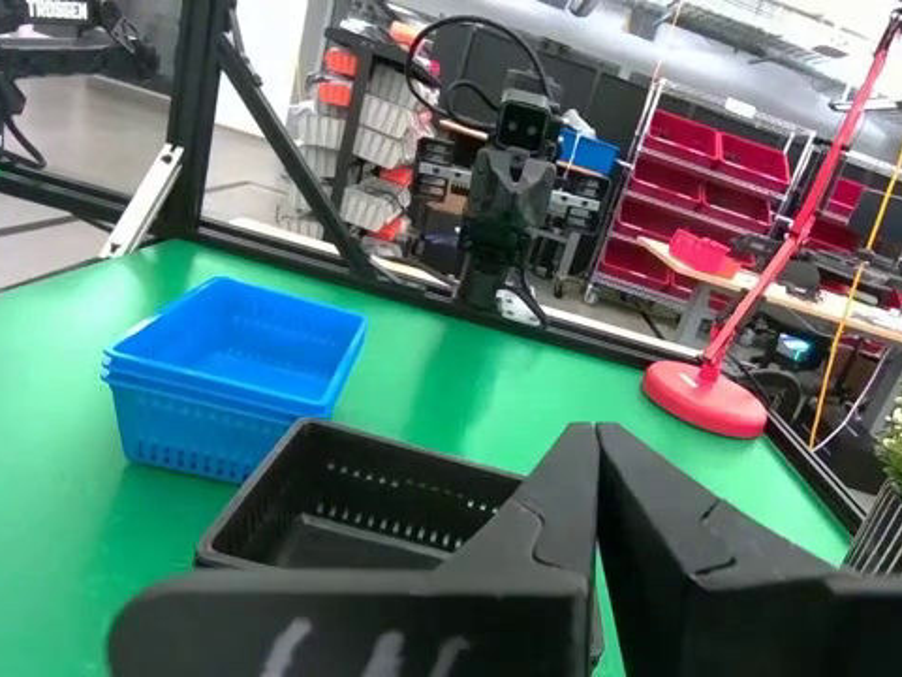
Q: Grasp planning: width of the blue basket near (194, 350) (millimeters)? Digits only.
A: 114
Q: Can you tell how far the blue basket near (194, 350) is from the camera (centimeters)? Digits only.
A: 42.2
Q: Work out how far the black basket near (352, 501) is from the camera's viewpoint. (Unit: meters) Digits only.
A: 0.320
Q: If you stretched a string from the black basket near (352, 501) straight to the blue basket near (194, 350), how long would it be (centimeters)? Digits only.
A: 19.0
